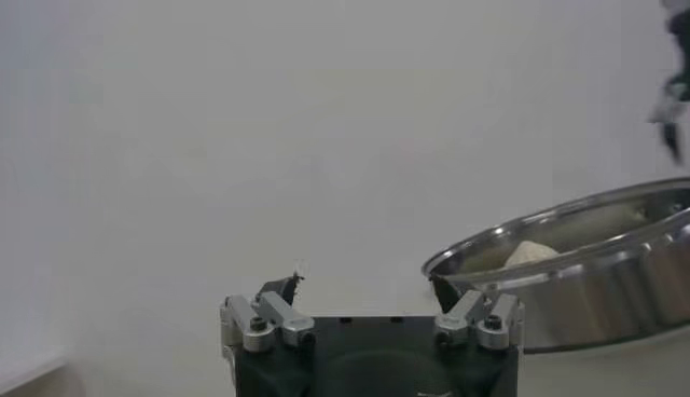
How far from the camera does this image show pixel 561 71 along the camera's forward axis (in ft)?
2.242

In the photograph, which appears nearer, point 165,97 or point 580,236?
point 580,236

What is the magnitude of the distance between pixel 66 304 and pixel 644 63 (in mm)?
1206

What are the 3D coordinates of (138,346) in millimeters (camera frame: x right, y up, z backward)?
(-404, -284, -681)

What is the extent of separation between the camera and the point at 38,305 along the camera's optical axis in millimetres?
677

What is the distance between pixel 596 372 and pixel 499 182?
0.459 metres

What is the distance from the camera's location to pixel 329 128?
0.682m

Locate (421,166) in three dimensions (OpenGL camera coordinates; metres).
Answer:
(0.142, 0.064, -0.682)

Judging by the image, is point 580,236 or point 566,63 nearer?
point 580,236

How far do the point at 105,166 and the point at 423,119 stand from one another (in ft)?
2.033

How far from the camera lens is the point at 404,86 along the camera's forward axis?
683 millimetres

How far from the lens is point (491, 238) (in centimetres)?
51.5

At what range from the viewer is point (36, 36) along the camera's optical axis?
667 mm

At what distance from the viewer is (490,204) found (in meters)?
0.684

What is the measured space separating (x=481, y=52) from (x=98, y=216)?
2.648 ft

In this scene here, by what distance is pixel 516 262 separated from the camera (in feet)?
1.462

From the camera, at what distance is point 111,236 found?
2.227 feet

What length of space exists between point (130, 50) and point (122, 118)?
131 millimetres

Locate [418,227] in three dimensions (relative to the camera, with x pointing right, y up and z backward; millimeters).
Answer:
(138, -52, -682)

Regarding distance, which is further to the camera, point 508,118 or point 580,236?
point 508,118

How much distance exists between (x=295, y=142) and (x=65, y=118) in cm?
44.5
